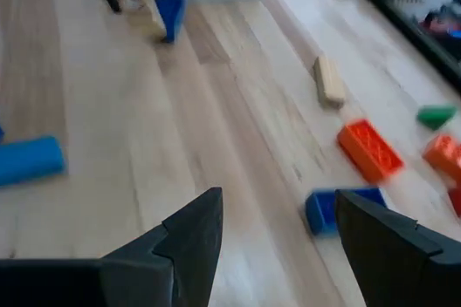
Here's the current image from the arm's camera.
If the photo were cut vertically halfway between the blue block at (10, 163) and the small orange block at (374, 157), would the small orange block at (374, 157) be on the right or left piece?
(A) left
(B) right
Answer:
B
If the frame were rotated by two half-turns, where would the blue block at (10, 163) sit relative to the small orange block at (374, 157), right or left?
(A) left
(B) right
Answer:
A
